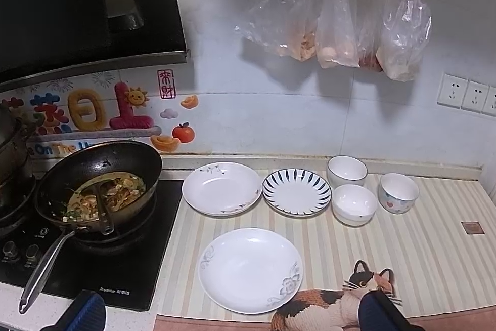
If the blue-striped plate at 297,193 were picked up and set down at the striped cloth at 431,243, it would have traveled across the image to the right.
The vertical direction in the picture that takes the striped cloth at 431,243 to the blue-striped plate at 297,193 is up.
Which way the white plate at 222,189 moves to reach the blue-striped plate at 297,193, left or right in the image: right.
